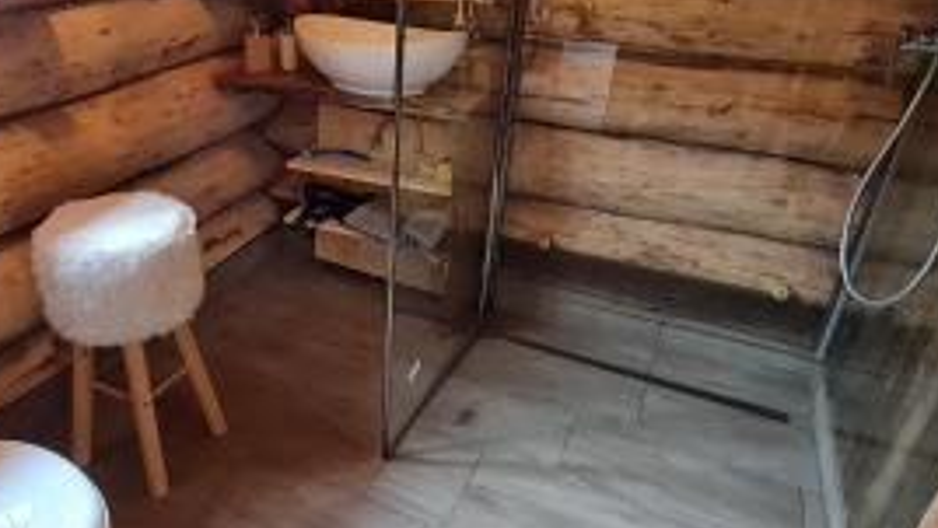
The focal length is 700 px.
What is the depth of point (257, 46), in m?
2.463
